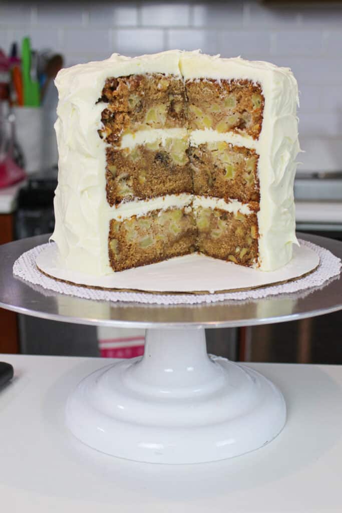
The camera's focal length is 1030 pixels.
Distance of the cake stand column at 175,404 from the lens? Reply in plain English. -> 834 millimetres.
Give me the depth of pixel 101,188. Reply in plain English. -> Close to 917 millimetres.
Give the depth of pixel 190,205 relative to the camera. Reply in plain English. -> 1049 millimetres or so.
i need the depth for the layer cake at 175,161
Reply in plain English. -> The depth is 1028 millimetres.
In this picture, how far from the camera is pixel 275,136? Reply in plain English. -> Roughly 929 millimetres.
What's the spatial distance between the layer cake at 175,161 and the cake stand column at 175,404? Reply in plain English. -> They're about 289 millimetres apart.
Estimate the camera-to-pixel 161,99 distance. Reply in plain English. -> Depth: 995 millimetres.
